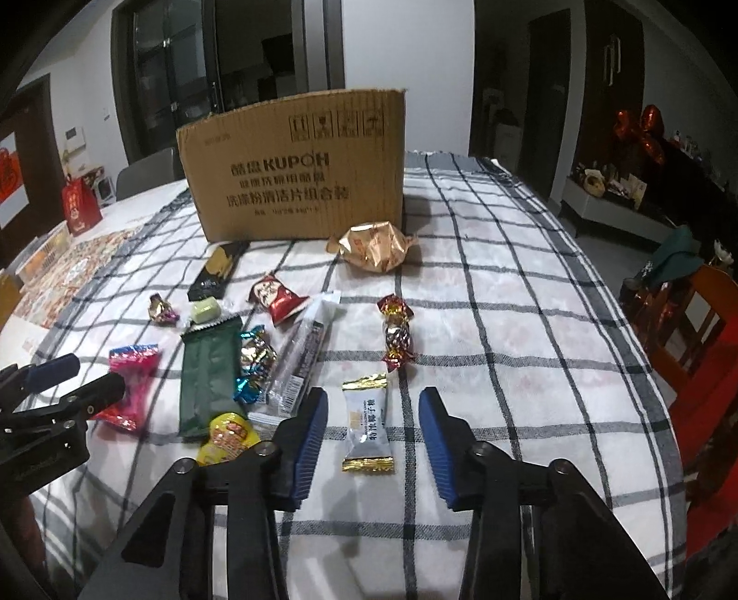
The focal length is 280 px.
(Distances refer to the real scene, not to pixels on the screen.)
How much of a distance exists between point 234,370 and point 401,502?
0.129 m

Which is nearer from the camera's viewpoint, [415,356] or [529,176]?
[415,356]

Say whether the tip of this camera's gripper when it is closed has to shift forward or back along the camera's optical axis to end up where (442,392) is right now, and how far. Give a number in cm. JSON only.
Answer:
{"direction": "forward", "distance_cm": 3.7}

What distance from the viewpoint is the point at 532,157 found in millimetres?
2378

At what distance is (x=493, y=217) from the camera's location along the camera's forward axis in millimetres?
328

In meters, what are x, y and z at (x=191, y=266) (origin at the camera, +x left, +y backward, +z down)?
(0.208, -0.274, -0.059)

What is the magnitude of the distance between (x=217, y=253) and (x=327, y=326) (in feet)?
0.569

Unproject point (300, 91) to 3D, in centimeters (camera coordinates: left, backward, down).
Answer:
(41.1, -120.0, -128.5)

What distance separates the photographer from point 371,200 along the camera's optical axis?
24.9 centimetres

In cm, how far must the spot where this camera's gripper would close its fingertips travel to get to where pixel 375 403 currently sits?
2.7

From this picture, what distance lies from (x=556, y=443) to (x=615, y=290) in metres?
1.900

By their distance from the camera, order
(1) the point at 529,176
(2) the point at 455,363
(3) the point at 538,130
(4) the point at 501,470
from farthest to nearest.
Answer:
1. (1) the point at 529,176
2. (3) the point at 538,130
3. (2) the point at 455,363
4. (4) the point at 501,470

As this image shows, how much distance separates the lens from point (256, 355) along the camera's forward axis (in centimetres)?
16.9

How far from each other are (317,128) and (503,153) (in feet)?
11.387

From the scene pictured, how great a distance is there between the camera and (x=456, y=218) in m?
0.322

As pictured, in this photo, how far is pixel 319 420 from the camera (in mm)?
104

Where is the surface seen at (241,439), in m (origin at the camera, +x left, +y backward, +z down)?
(0.070, -0.129, 0.064)

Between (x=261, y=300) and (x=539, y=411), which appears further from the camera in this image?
(x=261, y=300)

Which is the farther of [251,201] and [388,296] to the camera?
[251,201]

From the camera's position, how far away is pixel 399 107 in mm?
185

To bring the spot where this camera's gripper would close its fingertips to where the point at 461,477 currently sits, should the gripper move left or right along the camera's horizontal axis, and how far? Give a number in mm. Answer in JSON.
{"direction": "right", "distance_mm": 24}

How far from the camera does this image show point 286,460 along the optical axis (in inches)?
2.90

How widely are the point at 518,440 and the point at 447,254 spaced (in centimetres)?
18.5

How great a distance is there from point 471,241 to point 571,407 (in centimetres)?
19.8

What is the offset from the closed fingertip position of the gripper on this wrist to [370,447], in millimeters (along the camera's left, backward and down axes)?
(3, -7, 30)

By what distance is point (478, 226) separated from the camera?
30.6 cm

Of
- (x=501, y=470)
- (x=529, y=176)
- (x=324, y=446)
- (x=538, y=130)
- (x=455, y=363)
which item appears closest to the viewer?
(x=501, y=470)
